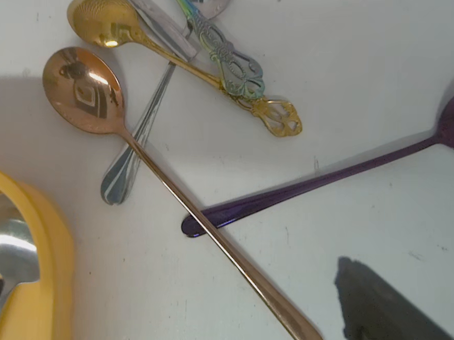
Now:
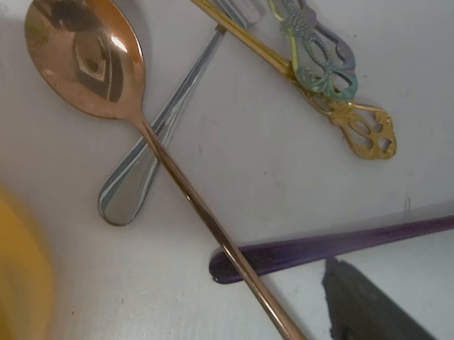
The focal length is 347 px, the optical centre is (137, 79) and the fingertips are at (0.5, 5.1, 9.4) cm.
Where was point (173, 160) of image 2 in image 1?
[148, 156]
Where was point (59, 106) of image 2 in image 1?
[68, 130]
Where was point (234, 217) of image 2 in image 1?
[195, 189]
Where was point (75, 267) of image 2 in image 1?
[89, 239]
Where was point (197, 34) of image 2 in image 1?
[156, 69]
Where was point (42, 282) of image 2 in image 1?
[66, 248]
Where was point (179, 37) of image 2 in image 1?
[144, 73]
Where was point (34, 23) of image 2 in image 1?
[48, 76]
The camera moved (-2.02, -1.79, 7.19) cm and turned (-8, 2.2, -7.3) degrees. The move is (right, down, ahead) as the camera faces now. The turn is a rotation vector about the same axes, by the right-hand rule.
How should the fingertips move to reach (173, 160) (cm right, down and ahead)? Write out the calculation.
Same point in image 1: (148, 156)
Lens distortion: small
With the camera's turn undone = (148, 156) rotated by (8, -2.2, 7.3) degrees = (128, 106)
Disparity in y = 106 - 160 = -54 px
Pixels from centre = 106 - 79 = 27 px
Depth = (focal length * move down - pixels from centre * move ahead) / disparity = (347 * (-1.79) - 27 * 7.19) / (-54) = (-621.13 - 194.13) / (-54) = -815.26 / (-54) = 15.1 cm
Right of the camera: about 1.6 cm
Down from the camera: about 3.3 cm
Offset = (right, down, depth) - fingertips = (1.6, 3.3, 15.1) - (0.5, 5.1, 9.4) = (1.1, -1.8, 5.7) cm
Between the fingers? no
